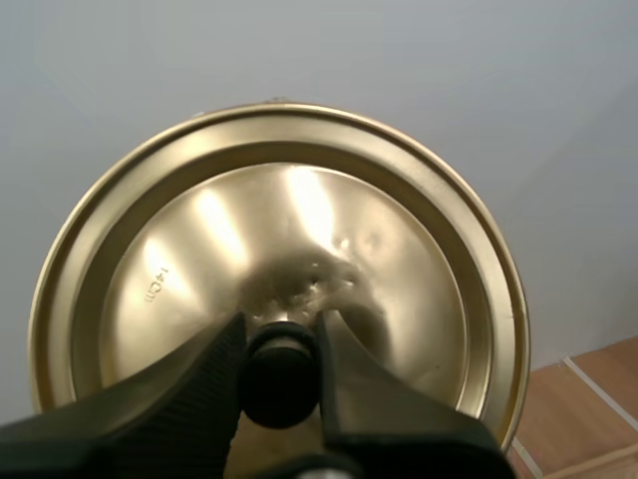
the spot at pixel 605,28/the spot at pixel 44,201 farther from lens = spot at pixel 605,28
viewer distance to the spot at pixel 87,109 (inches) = 11
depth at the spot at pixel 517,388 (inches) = 6
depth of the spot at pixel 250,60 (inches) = 12
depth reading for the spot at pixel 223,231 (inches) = 6
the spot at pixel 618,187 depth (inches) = 19
